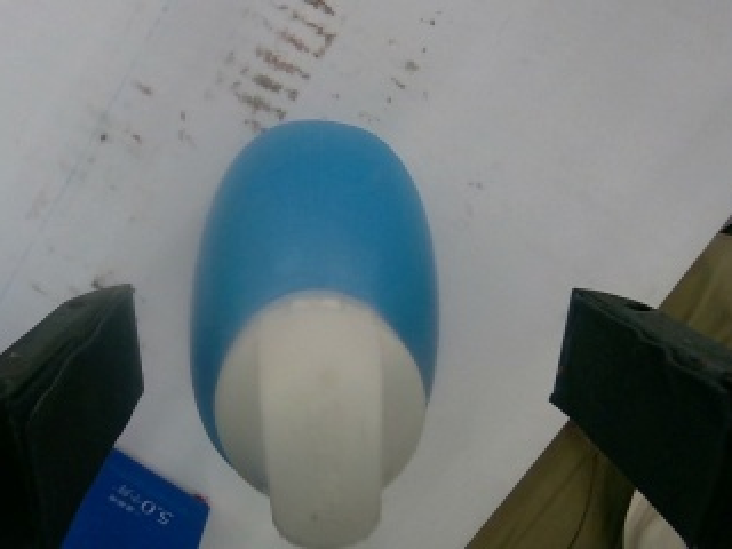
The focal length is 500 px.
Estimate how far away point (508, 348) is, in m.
0.27
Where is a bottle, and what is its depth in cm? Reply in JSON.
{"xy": [316, 293], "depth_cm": 7.9}
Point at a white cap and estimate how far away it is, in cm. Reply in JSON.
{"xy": [319, 387], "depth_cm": 6.8}
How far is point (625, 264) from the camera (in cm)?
26.3
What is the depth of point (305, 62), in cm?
24.5
